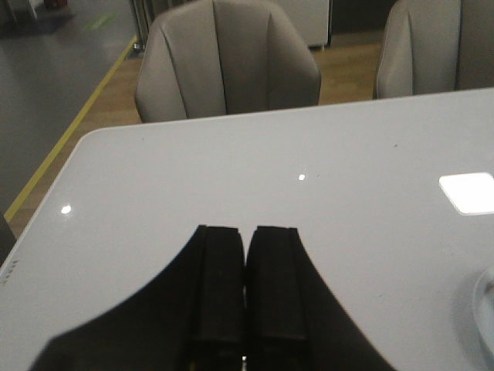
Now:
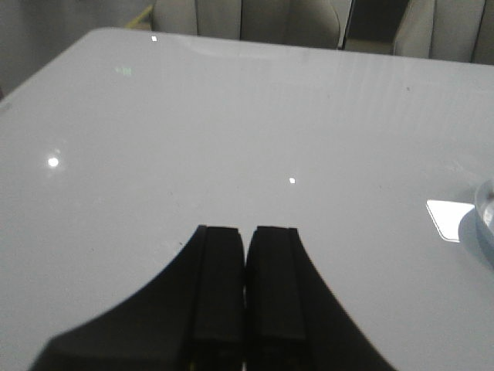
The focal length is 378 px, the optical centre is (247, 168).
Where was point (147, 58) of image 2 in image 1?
[140, 162]
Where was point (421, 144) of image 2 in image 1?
[421, 224]
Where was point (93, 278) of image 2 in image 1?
out of view
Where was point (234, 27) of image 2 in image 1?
[217, 86]
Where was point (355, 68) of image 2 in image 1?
[342, 126]
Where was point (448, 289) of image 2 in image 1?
out of view
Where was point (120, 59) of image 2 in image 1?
[115, 171]
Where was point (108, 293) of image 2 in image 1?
out of view
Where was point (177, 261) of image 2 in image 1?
on the gripper
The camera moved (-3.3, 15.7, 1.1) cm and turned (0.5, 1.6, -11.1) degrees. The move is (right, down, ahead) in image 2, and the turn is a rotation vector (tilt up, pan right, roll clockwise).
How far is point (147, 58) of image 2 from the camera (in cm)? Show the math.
In image 1: (140, 162)
Lens distortion: small
Corrected for the turn = (140, 162) rotated by (-0.5, -1.6, 11.1) degrees = (131, 144)
Shift in y = 144 − 58 = 86 px
Pixels from centre = 144 − 168 = -24 px
Depth = (focal length × move down − pixels from centre × move ahead) ÷ shift = (378 × 15.7 − (-24) × 1.1) ÷ 86 = (5934.6 − (-26.4)) ÷ 86 = 5961 ÷ 86 = 69.3 cm
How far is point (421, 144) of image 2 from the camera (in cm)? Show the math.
In image 1: (421, 224)
Lens distortion: small
Corrected for the turn = (421, 224) rotated by (-0.5, -1.6, 11.1) degrees = (395, 258)
Shift in y = 258 − 144 = 114 px
Pixels from centre = 258 − 168 = 90 px
Depth = (focal length × move down − pixels from centre × move ahead) ÷ shift = (378 × 15.7 − 90 × 1.1) ÷ 114 = (5934.6 − 99) ÷ 114 = 5835.6 ÷ 114 = 51.2 cm
